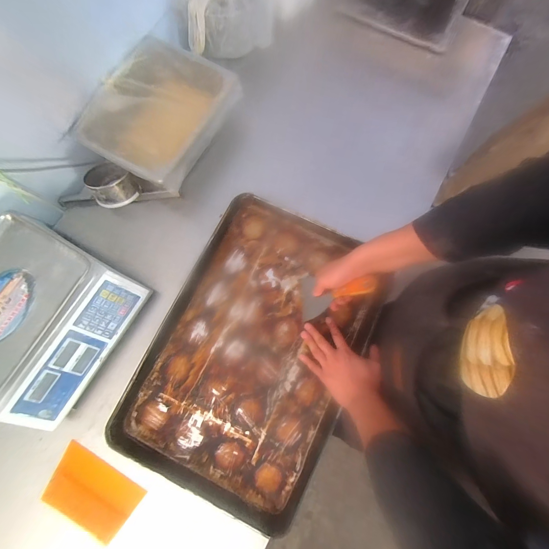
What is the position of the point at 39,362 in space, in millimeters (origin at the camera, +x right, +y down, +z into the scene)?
(-454, 169, 501)

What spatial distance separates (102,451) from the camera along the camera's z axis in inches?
21.69

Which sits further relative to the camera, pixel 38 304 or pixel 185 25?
pixel 185 25

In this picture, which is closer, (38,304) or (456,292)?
(456,292)

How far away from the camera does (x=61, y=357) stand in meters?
0.513

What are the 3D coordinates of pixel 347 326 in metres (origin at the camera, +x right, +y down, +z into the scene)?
(0.166, 0.118, 0.589)

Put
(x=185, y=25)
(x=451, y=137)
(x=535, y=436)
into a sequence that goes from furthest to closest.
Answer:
(x=451, y=137) → (x=185, y=25) → (x=535, y=436)

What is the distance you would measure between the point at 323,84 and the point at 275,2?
25.7 cm

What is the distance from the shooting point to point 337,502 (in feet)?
4.220

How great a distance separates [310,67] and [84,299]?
35.60 inches

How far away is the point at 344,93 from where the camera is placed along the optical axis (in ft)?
2.941

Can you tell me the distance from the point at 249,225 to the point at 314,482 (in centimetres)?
135.3

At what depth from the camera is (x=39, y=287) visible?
0.514m

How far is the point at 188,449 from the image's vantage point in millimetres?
543

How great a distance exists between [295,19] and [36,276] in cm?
89.9

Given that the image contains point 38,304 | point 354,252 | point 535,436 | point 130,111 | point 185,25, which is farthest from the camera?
point 185,25

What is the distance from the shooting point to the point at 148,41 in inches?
24.55

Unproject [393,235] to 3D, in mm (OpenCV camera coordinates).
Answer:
(197, -64, 429)

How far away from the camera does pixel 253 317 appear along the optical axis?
1.909 feet

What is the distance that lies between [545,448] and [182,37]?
100.5 centimetres

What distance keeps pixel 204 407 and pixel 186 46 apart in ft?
3.051

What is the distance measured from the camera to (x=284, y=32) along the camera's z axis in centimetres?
72.7

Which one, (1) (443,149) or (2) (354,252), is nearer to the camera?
(2) (354,252)
